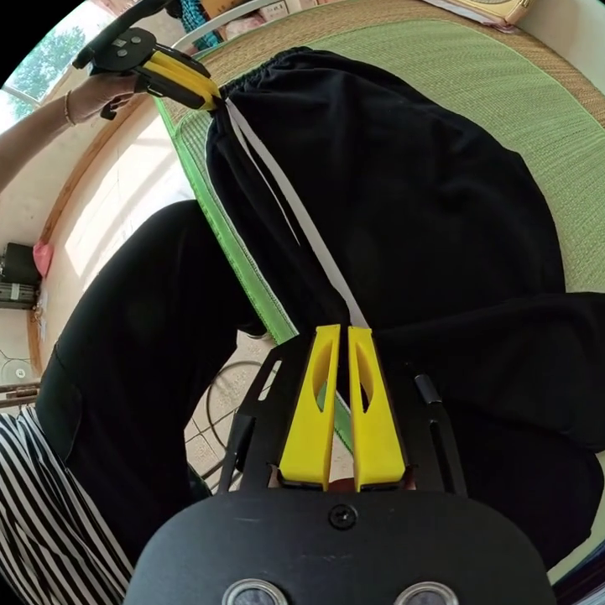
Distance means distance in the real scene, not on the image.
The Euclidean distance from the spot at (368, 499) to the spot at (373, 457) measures 16 millimetres.
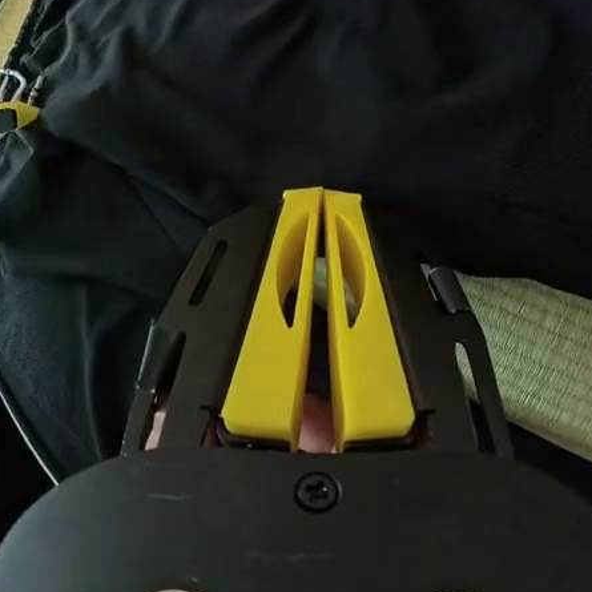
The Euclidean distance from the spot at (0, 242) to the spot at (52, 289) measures 127 millimetres.
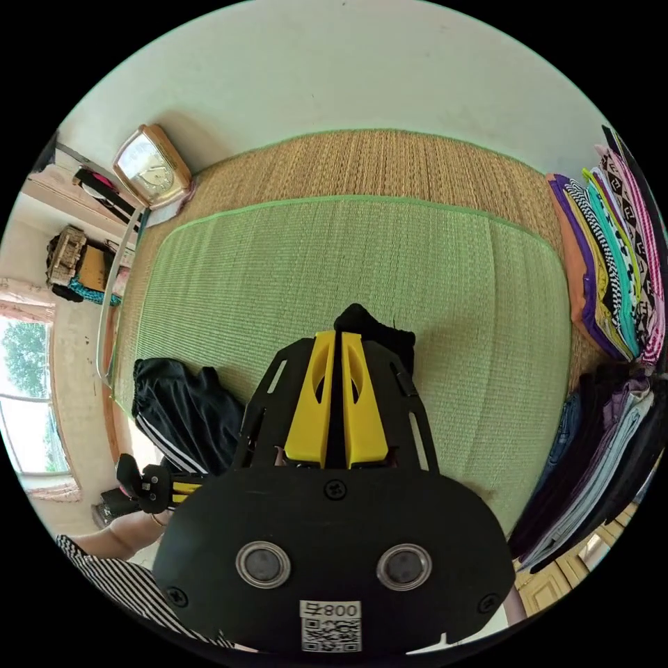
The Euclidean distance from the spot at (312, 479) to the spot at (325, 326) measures 175 millimetres.
